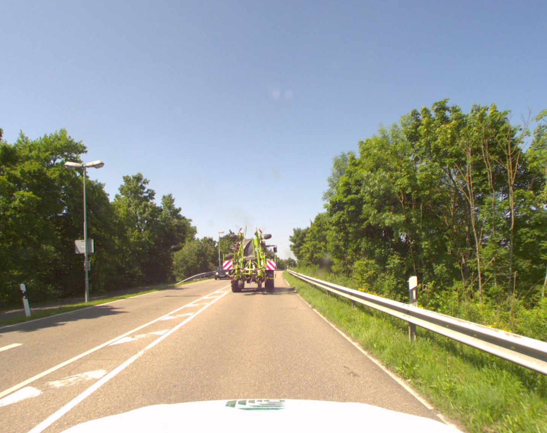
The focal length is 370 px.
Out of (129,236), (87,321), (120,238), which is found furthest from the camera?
(129,236)

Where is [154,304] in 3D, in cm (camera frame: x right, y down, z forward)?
(-465, 335, 1369)

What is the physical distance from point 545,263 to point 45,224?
23.0 meters

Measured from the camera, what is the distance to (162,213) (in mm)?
37865

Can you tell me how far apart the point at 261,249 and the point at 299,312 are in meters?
7.25

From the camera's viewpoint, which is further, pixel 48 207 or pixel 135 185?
pixel 135 185

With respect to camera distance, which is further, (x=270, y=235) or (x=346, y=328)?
(x=270, y=235)

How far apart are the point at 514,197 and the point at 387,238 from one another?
8529mm

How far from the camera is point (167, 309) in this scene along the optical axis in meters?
11.9

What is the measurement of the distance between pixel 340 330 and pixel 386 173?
1206 cm

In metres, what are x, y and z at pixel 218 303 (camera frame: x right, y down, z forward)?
(-2.15, 3.29, 13.62)

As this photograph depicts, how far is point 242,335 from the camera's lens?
7376 mm

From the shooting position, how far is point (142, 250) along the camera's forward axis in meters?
33.5

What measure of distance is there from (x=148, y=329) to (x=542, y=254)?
50.0 ft

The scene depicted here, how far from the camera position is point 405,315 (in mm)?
6521

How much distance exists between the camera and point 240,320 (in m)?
9.29

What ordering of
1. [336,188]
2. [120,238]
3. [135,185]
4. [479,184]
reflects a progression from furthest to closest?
[135,185]
[120,238]
[336,188]
[479,184]

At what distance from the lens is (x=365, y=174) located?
17967 mm

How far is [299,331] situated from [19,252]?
16721 mm

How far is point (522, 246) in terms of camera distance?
686 inches

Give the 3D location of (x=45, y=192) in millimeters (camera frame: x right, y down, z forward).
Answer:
(-11838, -1230, 18481)

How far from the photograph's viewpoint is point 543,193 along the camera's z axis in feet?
47.3
